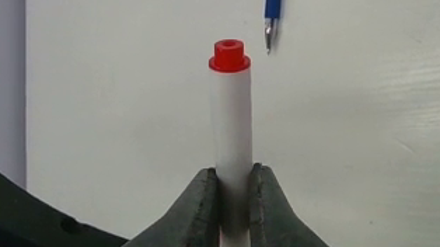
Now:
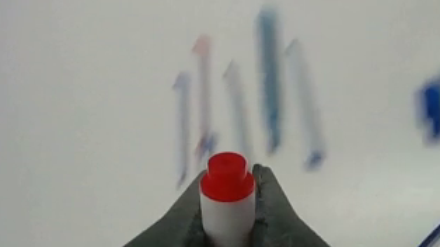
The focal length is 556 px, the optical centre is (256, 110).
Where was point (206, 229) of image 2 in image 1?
on the gripper
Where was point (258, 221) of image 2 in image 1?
on the gripper
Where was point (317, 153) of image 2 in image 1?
out of view
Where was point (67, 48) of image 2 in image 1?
out of view
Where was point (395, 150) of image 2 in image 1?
out of view
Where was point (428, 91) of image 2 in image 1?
out of view
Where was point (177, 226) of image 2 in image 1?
on the gripper
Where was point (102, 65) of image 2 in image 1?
out of view
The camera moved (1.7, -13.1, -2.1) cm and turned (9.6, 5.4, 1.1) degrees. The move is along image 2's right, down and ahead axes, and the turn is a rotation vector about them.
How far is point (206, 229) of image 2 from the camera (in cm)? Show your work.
Same point in image 1: it moves with the camera, so can't triangulate
Estimated depth ≈ 10.1 cm
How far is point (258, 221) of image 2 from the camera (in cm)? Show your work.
Same point in image 1: it moves with the camera, so can't triangulate
Estimated depth ≈ 10.4 cm
